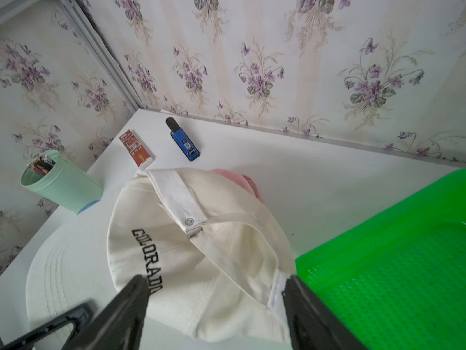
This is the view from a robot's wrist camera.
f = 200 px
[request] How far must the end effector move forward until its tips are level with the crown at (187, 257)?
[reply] 8.8 cm more.
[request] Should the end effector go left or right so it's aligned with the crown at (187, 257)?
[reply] From what I can see, left.
